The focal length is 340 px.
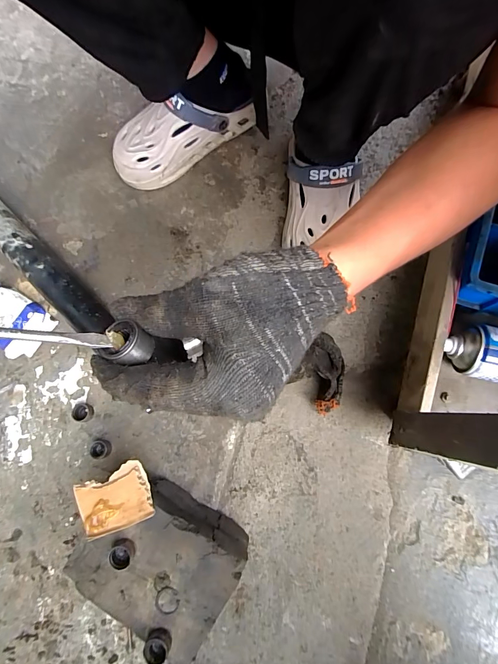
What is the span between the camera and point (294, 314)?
17.1 centimetres

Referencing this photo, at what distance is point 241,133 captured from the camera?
1.824 feet

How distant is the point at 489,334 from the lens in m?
0.376

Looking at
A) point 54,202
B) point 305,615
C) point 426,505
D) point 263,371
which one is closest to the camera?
point 263,371

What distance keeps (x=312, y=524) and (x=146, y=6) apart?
22.80 inches

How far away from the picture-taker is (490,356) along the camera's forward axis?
37.6 cm

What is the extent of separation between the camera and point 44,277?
455 mm

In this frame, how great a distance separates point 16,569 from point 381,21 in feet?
2.033

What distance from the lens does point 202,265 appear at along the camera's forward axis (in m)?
0.517

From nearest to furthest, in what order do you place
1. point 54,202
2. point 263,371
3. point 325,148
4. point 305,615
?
point 263,371
point 325,148
point 305,615
point 54,202

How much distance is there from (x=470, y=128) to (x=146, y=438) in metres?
0.459

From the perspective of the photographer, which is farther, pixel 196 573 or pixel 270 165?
pixel 270 165

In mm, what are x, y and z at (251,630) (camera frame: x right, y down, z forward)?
(2, 360, 398)

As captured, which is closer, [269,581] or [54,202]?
[269,581]

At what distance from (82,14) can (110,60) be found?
0.064 metres

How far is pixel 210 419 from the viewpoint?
1.518 feet

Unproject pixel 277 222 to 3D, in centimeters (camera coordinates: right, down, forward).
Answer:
(4.4, -16.8, 52.7)

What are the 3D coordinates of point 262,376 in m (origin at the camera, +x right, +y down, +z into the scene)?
(0.006, 0.021, 0.160)

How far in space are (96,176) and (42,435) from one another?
0.402 m

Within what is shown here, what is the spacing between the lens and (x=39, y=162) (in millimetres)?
552

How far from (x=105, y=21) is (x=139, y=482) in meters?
0.437

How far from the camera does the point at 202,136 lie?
0.511 m

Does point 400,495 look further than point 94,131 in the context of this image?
No
